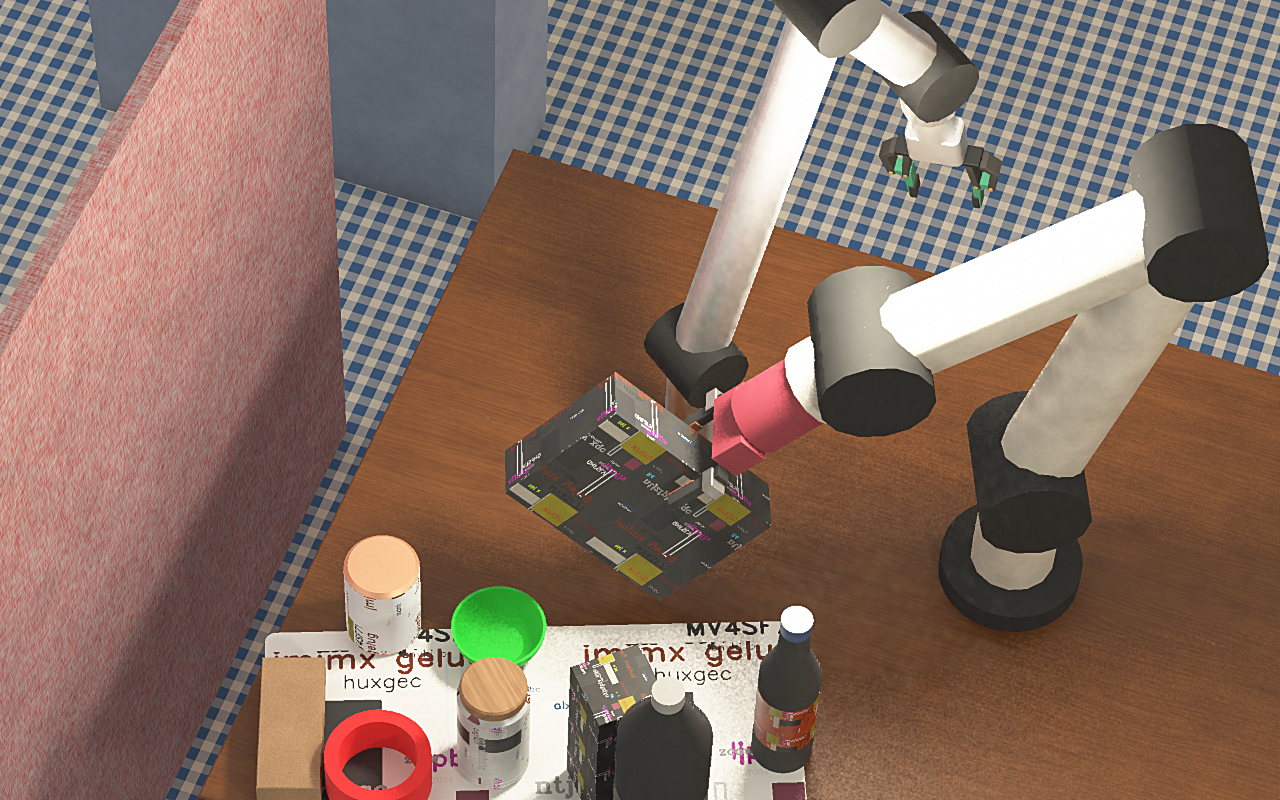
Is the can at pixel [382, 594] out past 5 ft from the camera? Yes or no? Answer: Yes.
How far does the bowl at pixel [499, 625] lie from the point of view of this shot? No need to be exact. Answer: 13 ft.
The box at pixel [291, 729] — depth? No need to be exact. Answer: 12 ft.
